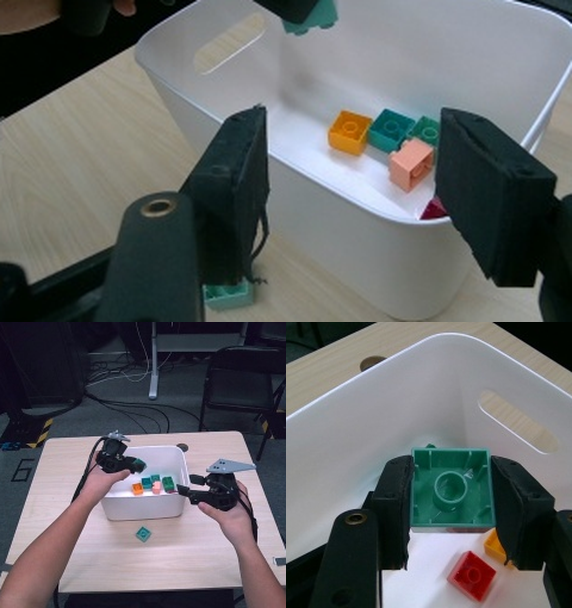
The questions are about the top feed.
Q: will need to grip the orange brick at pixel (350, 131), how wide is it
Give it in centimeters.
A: 3.4
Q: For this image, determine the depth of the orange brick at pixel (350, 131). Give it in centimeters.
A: 36.1
